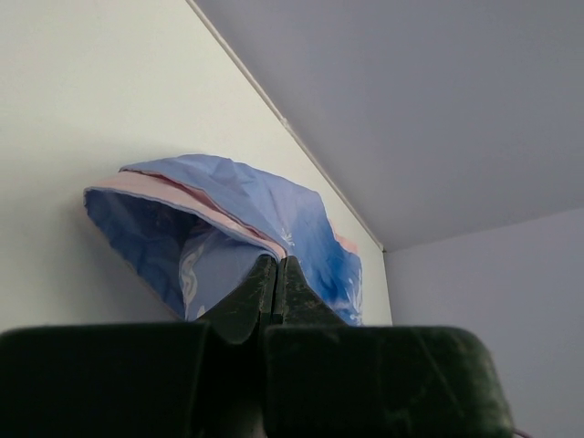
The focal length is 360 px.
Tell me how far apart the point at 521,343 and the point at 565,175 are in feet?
1.217

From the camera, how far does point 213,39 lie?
0.463m

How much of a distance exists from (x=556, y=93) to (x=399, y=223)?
0.422 metres

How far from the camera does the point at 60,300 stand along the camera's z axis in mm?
206

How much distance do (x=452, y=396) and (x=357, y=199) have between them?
2.644ft

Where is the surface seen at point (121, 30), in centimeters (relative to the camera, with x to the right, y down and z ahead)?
(-15.7, -17.6, 32.1)

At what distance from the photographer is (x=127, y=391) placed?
0.102ft

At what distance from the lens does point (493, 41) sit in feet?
1.674

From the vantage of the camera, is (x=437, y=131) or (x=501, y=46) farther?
(x=437, y=131)

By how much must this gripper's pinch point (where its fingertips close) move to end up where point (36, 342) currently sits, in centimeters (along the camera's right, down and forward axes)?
(-1.9, -0.5, -11.6)

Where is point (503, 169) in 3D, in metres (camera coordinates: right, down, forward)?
(0.432, -0.114, 0.733)

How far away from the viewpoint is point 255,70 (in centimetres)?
55.2

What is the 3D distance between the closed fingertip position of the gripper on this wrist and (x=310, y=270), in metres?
0.356

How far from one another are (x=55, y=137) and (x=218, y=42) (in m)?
0.333

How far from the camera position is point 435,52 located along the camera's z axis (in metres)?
0.524

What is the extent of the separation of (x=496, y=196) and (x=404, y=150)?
0.285 meters

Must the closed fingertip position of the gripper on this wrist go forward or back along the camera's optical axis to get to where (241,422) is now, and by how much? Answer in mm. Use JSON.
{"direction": "back", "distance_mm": 84}

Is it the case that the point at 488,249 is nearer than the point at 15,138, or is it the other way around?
the point at 15,138

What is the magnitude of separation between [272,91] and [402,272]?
24.52 inches

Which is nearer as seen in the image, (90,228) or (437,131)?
(90,228)

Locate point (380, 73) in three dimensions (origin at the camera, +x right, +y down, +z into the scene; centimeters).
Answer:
(13.4, -23.6, 55.5)

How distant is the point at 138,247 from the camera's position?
255mm

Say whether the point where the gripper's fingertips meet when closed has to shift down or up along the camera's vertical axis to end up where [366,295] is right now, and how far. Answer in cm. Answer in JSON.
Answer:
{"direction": "down", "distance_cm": 13.2}

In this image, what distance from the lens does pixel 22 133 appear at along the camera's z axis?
0.217m

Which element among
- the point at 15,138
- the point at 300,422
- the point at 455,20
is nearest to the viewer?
the point at 300,422

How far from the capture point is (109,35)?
1.004ft

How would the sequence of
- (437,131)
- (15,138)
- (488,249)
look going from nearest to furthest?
(15,138)
(437,131)
(488,249)
